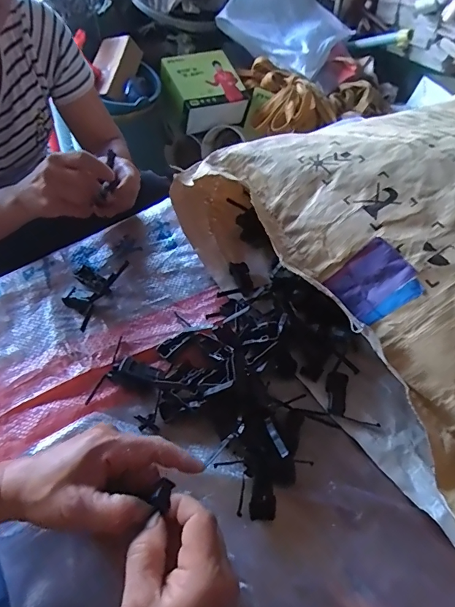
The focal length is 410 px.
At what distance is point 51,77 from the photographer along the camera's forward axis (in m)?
0.69

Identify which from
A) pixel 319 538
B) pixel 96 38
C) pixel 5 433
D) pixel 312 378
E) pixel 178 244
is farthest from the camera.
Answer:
pixel 96 38

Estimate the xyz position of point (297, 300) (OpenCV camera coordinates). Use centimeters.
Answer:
(8.5, -0.4, 49.6)

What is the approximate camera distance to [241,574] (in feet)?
1.05

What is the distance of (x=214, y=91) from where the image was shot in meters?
1.44

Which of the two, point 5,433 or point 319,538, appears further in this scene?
point 5,433

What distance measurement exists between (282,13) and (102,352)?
1799mm

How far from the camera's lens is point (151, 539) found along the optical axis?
10.86 inches

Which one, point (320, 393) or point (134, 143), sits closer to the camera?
point (320, 393)

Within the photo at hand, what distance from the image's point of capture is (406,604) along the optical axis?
31.7 centimetres

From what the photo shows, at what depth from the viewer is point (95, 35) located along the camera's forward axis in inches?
54.21

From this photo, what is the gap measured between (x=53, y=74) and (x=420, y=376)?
724 mm

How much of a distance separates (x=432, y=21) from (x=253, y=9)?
72.1 cm

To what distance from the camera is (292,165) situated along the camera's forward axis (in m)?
0.44

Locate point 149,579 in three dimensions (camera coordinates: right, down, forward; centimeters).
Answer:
(-4.9, 17.3, 25.8)

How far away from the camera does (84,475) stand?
0.30 meters

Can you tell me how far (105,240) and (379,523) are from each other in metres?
0.45

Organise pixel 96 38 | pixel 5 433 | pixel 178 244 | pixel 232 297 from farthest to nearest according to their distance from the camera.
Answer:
1. pixel 96 38
2. pixel 178 244
3. pixel 232 297
4. pixel 5 433

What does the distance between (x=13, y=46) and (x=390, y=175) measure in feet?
2.01

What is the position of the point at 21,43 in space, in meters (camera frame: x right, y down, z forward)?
(-0.326, -0.411, 0.648)

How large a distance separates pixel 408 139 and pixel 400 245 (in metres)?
0.15

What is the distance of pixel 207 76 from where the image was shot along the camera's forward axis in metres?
1.49
